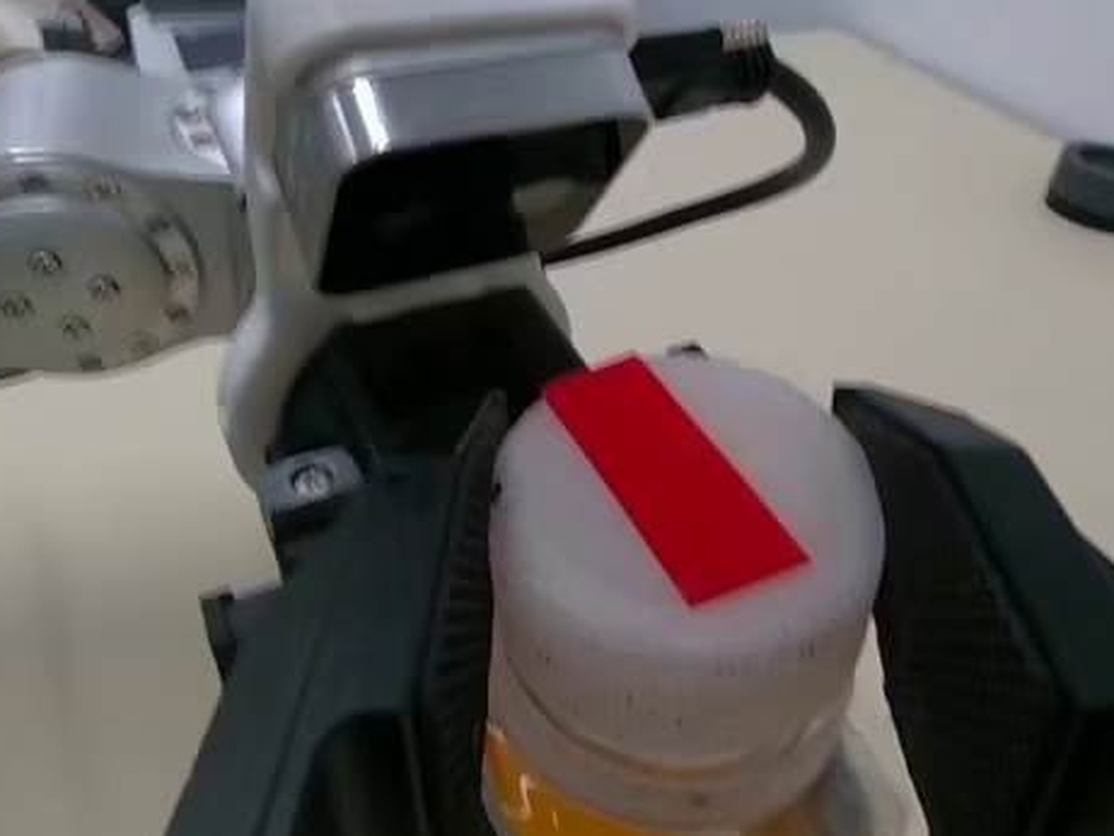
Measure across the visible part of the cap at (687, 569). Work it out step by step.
True size ≈ 4.8 cm
Edges: (687, 356), (687, 825)
Size in the image = 825 − 356 = 469 px
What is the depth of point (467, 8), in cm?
11.9
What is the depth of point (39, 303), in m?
0.203
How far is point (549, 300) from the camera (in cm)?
16.9
